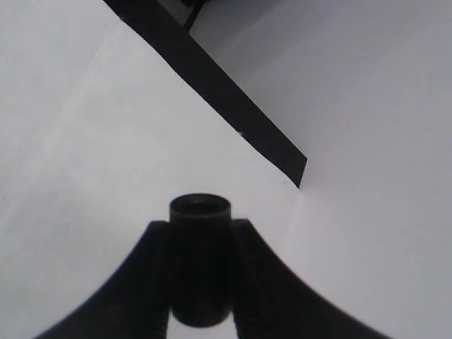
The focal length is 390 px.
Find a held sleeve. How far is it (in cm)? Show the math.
Pixel: (199, 270)
Opposite edges: (200, 194), (200, 328)
Apparent size = 328 − 194 = 134 px
Real size ≈ 3.8 cm
Distance from the camera = focal length × real size ÷ apparent size = 390 × 3.8 ÷ 134 = 11.1 cm
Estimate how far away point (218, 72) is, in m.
0.538
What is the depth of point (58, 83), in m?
0.385
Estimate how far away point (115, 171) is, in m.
0.415
